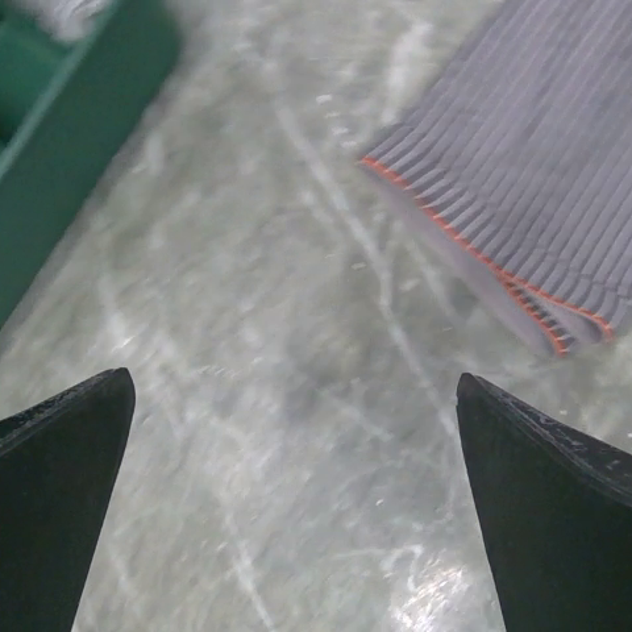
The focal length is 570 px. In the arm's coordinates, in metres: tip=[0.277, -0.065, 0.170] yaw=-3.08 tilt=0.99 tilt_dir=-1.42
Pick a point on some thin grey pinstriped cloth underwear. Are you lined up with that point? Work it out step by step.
Thin grey pinstriped cloth underwear: pixel (618, 121)
Where the gripper would land if lowered vertically: (342, 379)
Error right in the image ≈ 0.146 m
Error up in the image ≈ 0.137 m
Image right, in the arm's axes = (cos(yaw), sin(yaw)) = (cos(-3.08), sin(-3.08)) = (-0.998, -0.062)
Image up, in the arm's axes = (-sin(yaw), cos(yaw)) = (0.062, -0.998)
Move = error right × image right + error up × image up = 0.146 × (-0.998, -0.062) + 0.137 × (0.062, -0.998) = (-0.137, -0.146) m
New position = tip + move = (0.277, -0.065) + (-0.137, -0.146) = (0.140, -0.211) m
Distance to move = √((-0.137)² + (-0.146)²) = 0.200 m
Lined up (within 0.02 m)? 0.200 ≥ 0.02, so no
